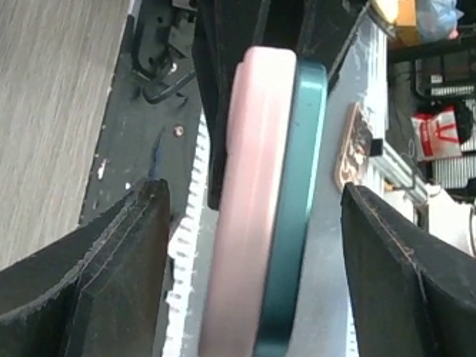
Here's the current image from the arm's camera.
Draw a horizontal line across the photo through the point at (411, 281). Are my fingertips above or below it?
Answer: Above
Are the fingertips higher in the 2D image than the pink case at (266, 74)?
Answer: No
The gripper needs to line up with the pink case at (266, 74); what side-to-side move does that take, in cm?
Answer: Right 0.4 centimeters
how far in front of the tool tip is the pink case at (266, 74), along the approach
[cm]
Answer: 0.7 centimeters
